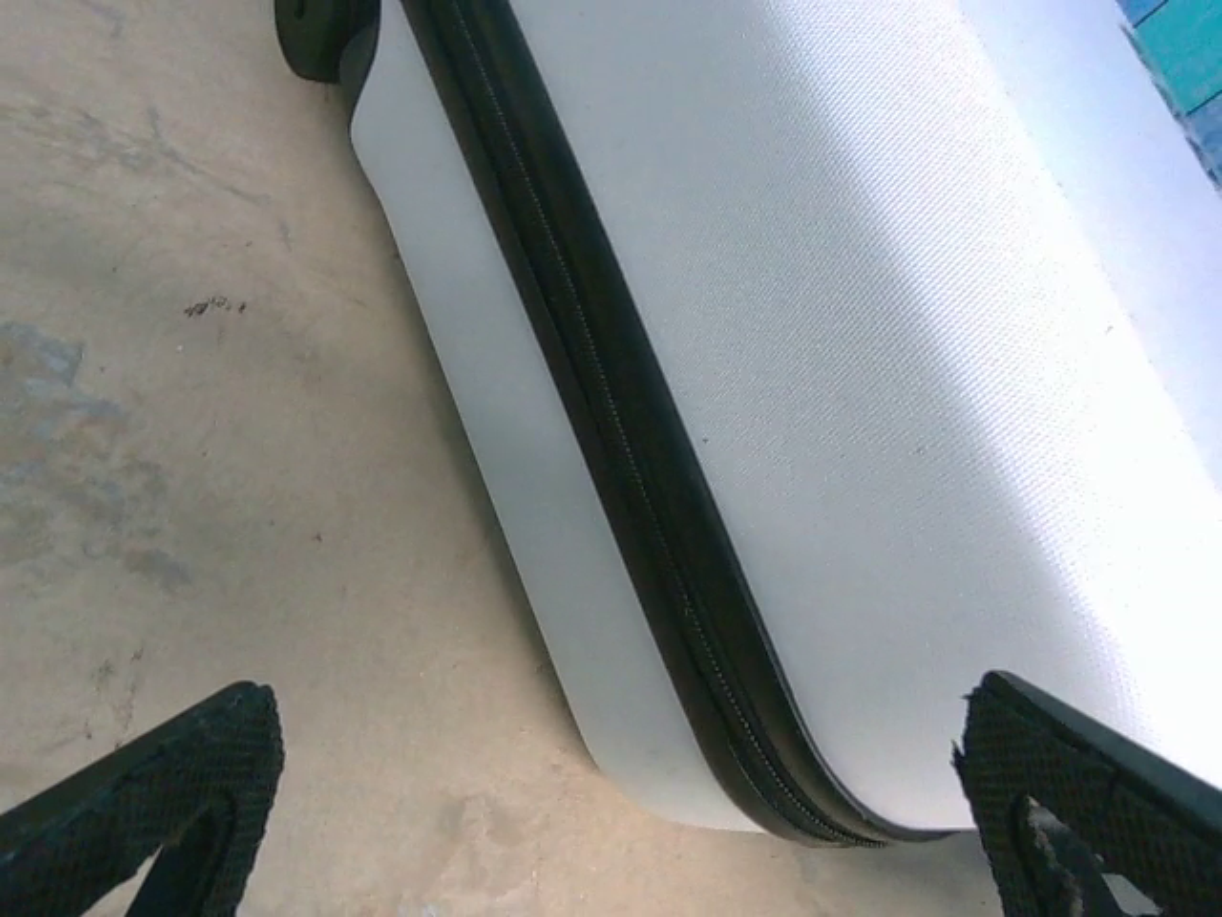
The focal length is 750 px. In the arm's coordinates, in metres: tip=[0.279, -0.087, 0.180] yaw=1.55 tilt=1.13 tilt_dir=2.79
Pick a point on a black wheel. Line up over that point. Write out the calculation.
Black wheel: pixel (316, 29)
Spot straight below the gripper: (286, 830)
Error right in the picture ~ -0.064 m (measured in the arm's xy plane; from this camera angle, the point appears right of the landing spot)
Error up in the picture ~ 0.308 m
Picture right, in the arm's axes = (cos(yaw), sin(yaw)) = (cos(1.55), sin(1.55)) = (0.021, 1.000)
Picture up, in the arm's axes = (-sin(yaw), cos(yaw)) = (-1.000, 0.021)
Move = error right * picture right + error up * picture up = -0.064 * (0.021, 1.000) + 0.308 * (-1.000, 0.021) = (-0.309, -0.058) m
Goal = tip + move = (0.279, -0.087) + (-0.309, -0.058) = (-0.030, -0.145) m
Length of the move = sqrt((-0.309)**2 + (-0.058)**2) = 0.314 m
Lined up before the move (within 0.02 m)? 0.314 >= 0.02, so no
